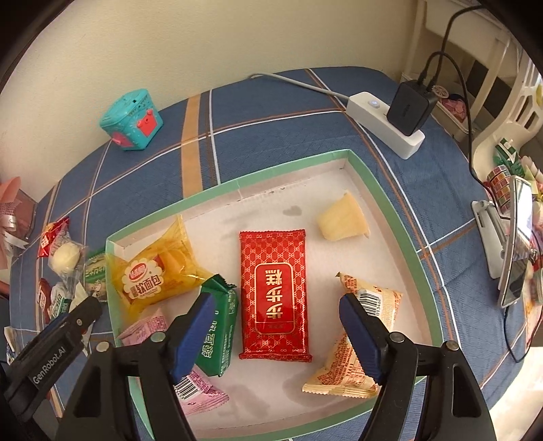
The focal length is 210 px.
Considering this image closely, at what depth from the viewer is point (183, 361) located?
64 mm

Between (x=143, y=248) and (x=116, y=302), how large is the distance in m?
0.07

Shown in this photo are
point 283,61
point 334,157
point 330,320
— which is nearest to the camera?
point 330,320

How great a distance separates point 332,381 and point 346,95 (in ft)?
1.23

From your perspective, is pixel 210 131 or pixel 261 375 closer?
pixel 261 375

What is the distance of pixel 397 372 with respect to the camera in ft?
0.16

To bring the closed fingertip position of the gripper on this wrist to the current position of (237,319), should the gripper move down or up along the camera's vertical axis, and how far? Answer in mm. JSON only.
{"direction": "down", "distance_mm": 33}

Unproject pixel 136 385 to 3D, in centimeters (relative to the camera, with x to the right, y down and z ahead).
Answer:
(-13.6, 14.4, 13.2)

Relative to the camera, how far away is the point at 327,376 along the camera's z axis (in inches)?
4.69

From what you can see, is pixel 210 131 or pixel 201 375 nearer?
pixel 201 375

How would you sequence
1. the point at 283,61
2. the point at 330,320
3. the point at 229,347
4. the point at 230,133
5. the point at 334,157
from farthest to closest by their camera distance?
the point at 283,61, the point at 230,133, the point at 334,157, the point at 330,320, the point at 229,347

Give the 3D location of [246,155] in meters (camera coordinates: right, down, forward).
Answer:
(-0.033, -0.096, 0.228)

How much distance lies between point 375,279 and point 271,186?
0.14 m

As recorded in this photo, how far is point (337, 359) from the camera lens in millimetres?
121

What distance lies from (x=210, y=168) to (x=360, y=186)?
0.17 m

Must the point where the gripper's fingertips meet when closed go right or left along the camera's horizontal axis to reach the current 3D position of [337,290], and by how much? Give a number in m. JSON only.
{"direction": "right", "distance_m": 0.053}

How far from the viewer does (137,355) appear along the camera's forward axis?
6.0cm

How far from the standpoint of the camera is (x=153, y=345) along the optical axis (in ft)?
0.21

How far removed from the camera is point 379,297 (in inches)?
5.28

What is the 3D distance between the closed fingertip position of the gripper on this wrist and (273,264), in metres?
0.05

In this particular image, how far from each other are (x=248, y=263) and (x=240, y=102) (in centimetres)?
25.3

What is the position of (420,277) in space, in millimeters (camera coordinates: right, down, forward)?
(125, 33, 146)

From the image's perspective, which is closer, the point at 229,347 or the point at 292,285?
the point at 229,347

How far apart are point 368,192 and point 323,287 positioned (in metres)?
0.10

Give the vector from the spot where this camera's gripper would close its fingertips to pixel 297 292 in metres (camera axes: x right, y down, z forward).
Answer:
(0.017, 0.007, 0.034)

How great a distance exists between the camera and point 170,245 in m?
0.15

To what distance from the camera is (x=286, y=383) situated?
0.15 m
